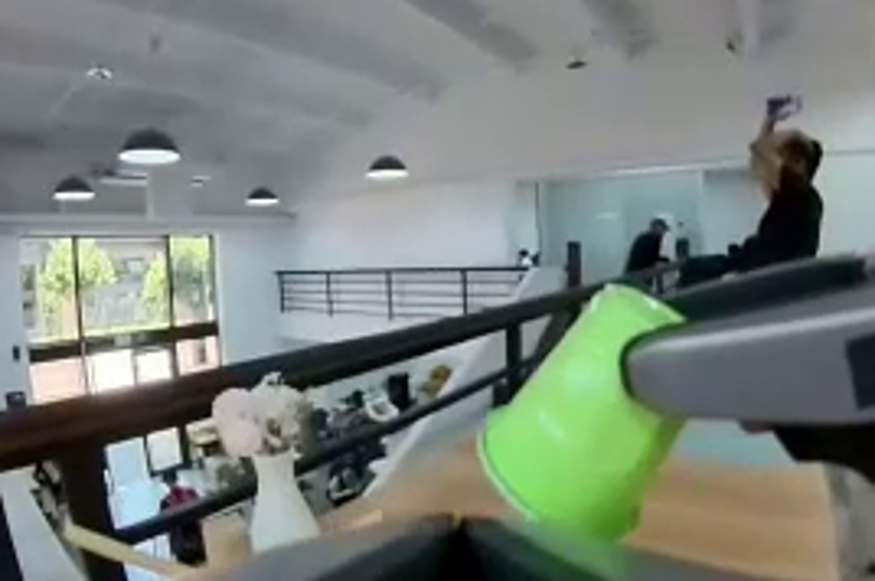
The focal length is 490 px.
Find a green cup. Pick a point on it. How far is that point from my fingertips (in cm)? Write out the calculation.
Where the fingertips would meet: pixel (479, 496), depth: about 11.0 cm
Green cup: pixel (576, 452), depth: about 15.4 cm
Forward = object depth - fingertip depth = 15.4 - 11.0 = 4.4 cm
Right of the fingertips: about 3.5 cm
Down from the fingertips: about 0.7 cm
Total distance = sqrt(forward^2 + right^2 + down^2) = sqrt(4.4^2 + 3.5^2 + 0.7^2) = 5.7 cm
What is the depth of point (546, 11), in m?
4.771
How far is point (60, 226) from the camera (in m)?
5.490
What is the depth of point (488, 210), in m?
6.219
